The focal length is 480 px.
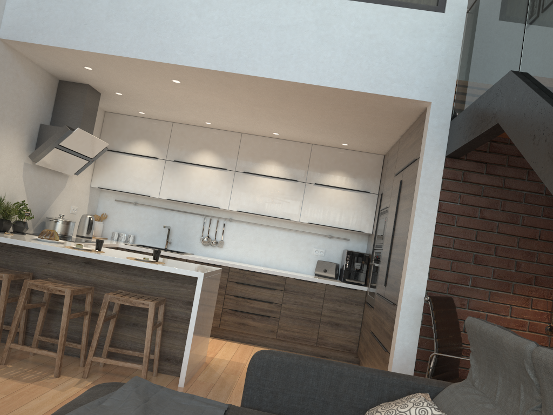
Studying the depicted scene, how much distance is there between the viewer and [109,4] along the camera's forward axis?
3808 millimetres

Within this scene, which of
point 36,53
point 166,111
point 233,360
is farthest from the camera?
point 166,111

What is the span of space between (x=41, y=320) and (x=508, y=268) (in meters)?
3.51

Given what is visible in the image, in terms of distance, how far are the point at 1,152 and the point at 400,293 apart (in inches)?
138

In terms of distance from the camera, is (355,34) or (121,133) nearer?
(355,34)

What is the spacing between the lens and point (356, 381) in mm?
2200

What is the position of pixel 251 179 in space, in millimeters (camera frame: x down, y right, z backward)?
(-340, -301, -5736)

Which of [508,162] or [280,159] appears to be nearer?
[508,162]

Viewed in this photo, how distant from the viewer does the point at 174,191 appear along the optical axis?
578 centimetres

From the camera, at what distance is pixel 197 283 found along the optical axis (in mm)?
3585

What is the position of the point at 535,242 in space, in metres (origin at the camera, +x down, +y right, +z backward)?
(0.25, 1.88, -3.47)

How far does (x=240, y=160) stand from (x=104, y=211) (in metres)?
1.91

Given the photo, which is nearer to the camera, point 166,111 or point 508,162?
point 508,162

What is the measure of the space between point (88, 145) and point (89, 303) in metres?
1.96

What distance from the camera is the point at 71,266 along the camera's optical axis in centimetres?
388

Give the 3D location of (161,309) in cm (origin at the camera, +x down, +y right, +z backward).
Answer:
(79, -88, -368)

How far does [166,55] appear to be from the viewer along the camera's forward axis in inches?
147

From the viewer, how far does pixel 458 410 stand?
1.91 meters

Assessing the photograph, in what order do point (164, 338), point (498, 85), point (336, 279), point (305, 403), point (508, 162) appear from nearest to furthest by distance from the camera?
point (305, 403) → point (498, 85) → point (508, 162) → point (164, 338) → point (336, 279)

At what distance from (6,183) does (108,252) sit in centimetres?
116

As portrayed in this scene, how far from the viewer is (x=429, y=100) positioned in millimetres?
3602

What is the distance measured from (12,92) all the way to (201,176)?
2.23 metres

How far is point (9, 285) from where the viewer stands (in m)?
3.54
